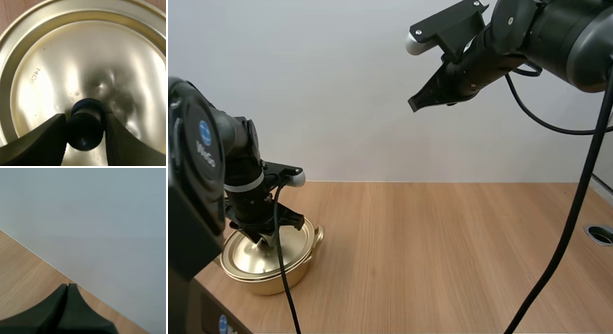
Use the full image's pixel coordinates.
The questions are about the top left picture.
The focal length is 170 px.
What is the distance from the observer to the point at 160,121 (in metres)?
0.139

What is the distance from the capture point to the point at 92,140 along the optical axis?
114 millimetres

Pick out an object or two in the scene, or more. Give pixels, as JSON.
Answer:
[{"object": "small black knob", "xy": [86, 125]}, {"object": "lid", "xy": [106, 58]}]

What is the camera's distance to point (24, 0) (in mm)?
176

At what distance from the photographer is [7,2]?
180mm

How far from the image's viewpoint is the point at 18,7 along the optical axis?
179mm
